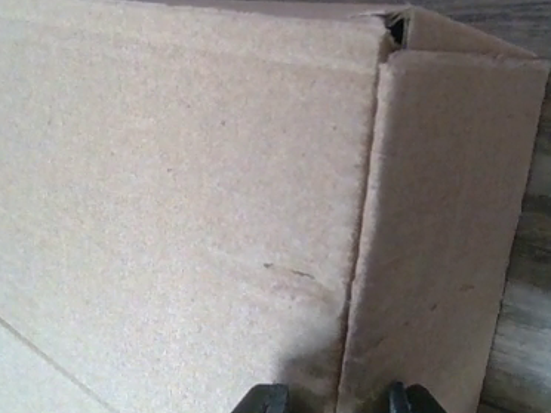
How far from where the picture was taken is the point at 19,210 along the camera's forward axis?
14.9cm

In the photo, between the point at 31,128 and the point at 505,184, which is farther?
the point at 31,128

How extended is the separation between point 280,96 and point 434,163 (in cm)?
2.4

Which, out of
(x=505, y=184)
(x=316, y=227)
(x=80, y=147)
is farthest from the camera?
(x=80, y=147)

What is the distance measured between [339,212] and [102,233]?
63 millimetres

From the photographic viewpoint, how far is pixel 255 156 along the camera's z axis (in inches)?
3.44

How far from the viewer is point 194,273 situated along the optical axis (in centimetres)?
10.2

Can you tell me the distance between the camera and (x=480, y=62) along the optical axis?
84 millimetres

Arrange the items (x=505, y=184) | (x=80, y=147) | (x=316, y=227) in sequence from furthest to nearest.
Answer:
(x=80, y=147) > (x=505, y=184) > (x=316, y=227)

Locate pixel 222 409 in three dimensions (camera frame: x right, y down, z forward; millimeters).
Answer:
(-9, 36, 104)

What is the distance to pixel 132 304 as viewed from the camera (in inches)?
4.69

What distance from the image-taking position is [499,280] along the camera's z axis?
114 mm

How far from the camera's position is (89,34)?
0.114 metres

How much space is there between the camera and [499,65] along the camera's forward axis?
0.089 metres

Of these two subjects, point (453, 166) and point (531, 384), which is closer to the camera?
point (453, 166)

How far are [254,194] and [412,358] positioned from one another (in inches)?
1.47

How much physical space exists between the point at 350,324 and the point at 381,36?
0.039m

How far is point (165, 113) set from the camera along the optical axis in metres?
0.101

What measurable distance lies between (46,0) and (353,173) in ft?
0.276

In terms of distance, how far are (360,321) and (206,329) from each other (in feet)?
0.111

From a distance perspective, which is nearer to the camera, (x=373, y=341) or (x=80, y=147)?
(x=373, y=341)

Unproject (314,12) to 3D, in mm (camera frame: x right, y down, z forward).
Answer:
(6, -28, 83)

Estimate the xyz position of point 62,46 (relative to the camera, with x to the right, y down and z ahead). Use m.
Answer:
(-0.043, -0.033, 0.122)
